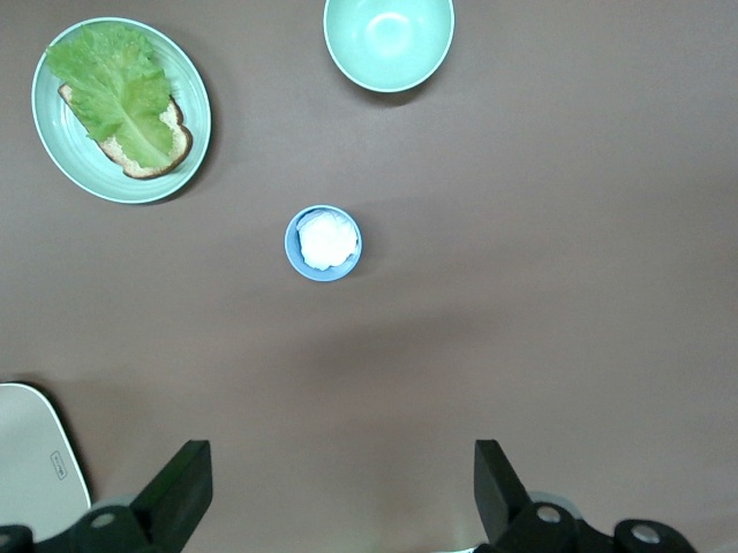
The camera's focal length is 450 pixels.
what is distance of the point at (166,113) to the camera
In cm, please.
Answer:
In camera coordinates, the point at (166,113) has a depth of 50 cm.
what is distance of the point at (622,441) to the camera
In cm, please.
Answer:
In camera coordinates, the point at (622,441) has a depth of 62 cm.
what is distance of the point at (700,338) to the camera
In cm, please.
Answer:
In camera coordinates, the point at (700,338) has a depth of 58 cm.
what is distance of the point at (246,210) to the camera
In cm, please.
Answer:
In camera coordinates, the point at (246,210) has a depth of 54 cm.
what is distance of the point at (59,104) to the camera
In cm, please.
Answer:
In camera coordinates, the point at (59,104) has a depth of 51 cm.
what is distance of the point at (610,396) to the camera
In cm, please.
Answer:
In camera coordinates, the point at (610,396) has a depth of 60 cm.
